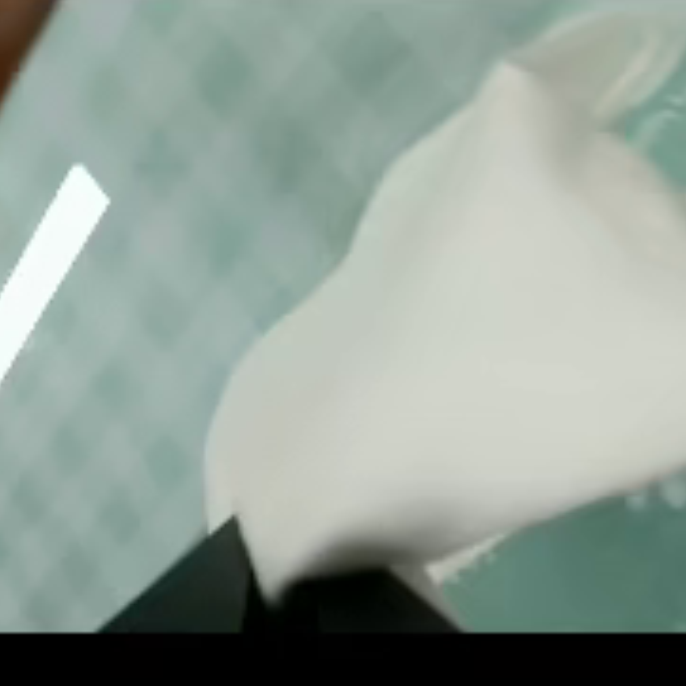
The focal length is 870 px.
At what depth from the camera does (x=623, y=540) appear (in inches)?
20.19

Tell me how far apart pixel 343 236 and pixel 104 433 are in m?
0.28

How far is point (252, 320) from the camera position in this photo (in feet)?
2.00

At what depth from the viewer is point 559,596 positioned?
21.01 inches

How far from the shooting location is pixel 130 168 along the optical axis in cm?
64.2

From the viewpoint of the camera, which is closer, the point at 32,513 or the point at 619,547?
the point at 619,547

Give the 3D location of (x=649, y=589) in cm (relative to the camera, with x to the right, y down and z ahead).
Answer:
(17.4, 14.1, 51.1)

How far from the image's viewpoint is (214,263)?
0.62 m

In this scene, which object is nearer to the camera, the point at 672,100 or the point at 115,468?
the point at 672,100

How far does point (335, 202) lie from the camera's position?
0.56 meters

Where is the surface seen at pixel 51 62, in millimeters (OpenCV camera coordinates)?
(-226, -218, 663)

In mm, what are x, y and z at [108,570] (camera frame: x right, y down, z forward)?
(-199, 193, 719)

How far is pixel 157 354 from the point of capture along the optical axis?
65.6 centimetres

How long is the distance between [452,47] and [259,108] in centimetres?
13.7

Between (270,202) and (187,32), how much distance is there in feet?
0.45

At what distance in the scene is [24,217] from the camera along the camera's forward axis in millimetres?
702

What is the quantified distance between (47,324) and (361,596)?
62.0cm

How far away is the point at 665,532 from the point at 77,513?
466 millimetres

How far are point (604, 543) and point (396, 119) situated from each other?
0.28 meters

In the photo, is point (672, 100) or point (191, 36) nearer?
point (672, 100)

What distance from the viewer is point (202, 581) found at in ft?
0.49
